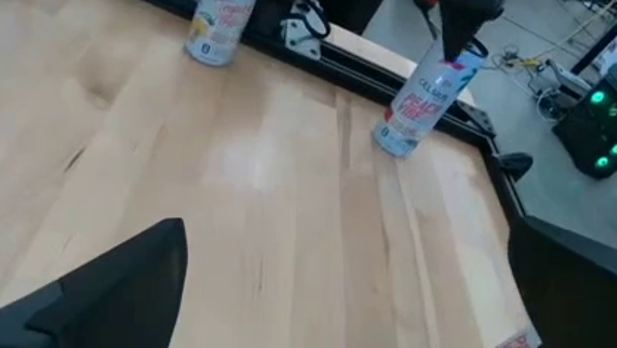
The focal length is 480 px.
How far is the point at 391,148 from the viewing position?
59.6 centimetres

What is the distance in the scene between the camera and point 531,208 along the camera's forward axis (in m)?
2.545

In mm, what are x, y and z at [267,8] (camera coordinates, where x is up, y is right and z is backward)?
(206, -52, -593)

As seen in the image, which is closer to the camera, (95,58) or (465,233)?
(95,58)

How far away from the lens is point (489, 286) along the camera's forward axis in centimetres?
50.6

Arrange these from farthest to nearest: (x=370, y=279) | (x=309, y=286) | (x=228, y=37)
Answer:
(x=228, y=37) → (x=370, y=279) → (x=309, y=286)

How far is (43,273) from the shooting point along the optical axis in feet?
0.996

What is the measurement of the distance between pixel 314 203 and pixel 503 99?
3347 millimetres

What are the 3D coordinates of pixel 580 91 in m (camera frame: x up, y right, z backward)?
(0.633, 2.073, -3.681)

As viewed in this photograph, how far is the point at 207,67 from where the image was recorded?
545 mm

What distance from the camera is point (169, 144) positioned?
43.3 centimetres

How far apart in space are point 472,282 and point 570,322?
17.27 inches

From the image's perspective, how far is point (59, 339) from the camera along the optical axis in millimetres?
61

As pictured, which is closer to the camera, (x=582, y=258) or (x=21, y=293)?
(x=582, y=258)

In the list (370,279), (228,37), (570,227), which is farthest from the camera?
(570,227)

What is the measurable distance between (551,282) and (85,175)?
1.158 feet

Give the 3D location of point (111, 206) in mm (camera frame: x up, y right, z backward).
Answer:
(-24, -149, -360)

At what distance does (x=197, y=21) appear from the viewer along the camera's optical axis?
0.522 m

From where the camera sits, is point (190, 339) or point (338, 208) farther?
point (338, 208)

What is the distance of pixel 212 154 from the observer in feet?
1.474

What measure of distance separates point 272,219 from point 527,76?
13.432ft

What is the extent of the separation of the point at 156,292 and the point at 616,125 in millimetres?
3654

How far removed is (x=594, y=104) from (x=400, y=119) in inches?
130.65
